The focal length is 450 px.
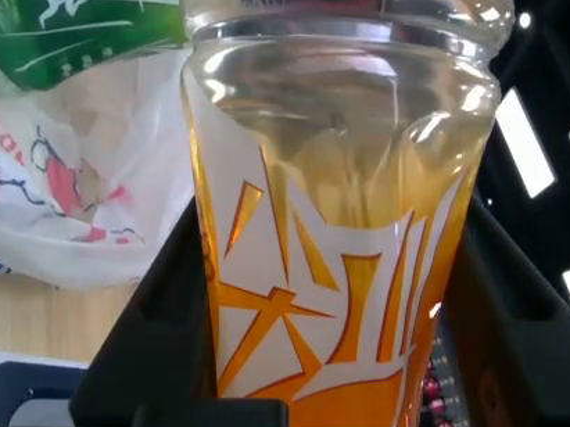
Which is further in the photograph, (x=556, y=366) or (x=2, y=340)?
(x=2, y=340)

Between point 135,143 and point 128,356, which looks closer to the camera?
point 128,356

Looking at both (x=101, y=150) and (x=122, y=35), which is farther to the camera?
(x=101, y=150)

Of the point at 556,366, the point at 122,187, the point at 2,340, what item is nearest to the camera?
the point at 556,366

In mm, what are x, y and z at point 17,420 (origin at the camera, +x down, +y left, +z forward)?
(65, 84, 145)

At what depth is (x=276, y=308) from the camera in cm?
8.3

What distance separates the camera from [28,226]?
0.20 meters

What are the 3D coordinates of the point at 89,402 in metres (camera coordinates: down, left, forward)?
(0.027, 0.028, 0.066)

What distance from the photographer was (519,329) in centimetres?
7.6

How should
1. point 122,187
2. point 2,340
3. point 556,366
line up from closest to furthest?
1. point 556,366
2. point 2,340
3. point 122,187

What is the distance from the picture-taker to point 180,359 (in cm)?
7.2

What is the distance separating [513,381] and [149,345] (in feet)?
0.19

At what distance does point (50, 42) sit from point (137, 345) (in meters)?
0.24

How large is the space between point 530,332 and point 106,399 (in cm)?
6.8

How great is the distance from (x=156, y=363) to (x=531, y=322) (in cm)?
6.3

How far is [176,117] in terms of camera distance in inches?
14.59

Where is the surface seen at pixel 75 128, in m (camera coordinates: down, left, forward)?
(-0.067, 0.165, 0.357)

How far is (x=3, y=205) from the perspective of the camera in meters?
0.18

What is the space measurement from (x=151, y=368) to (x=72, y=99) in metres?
0.34

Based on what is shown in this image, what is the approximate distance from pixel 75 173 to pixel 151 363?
30.8 centimetres

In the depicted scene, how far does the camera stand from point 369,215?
7.8 centimetres

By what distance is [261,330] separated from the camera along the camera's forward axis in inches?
3.32

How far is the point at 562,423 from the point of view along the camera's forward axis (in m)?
0.06
